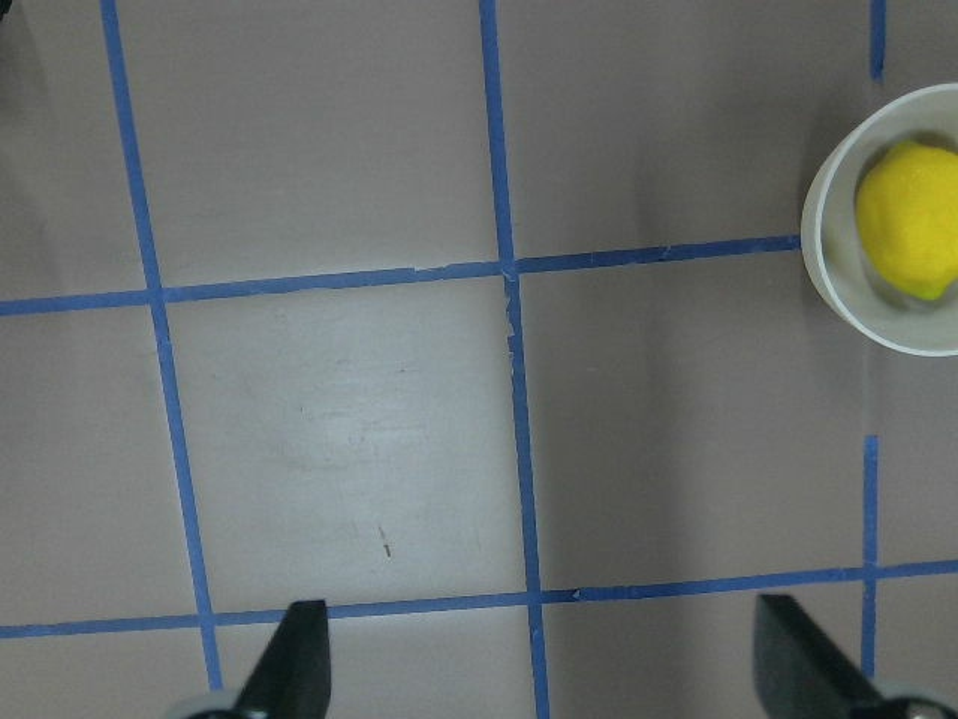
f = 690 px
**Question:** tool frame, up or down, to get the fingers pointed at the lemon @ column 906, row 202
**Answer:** up

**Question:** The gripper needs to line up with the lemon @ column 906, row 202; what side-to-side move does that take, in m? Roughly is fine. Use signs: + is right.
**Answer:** 0.23

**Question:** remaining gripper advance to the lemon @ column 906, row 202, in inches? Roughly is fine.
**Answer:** 10

